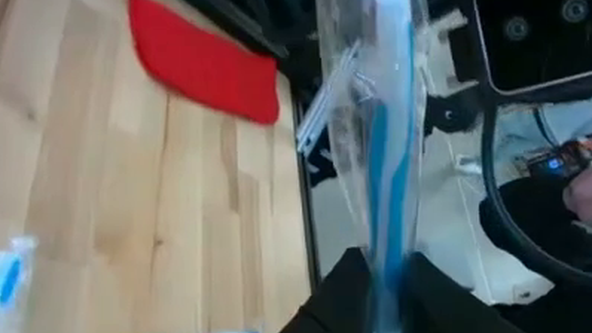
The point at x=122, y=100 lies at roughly 15.5 inches from the camera.
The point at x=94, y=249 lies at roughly 12.7 inches from the camera.
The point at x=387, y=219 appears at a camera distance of 3.6 inches.
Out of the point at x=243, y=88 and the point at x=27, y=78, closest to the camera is the point at x=27, y=78.
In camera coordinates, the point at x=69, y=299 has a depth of 11.6 inches.
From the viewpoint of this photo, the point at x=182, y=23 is 19.1 inches away.
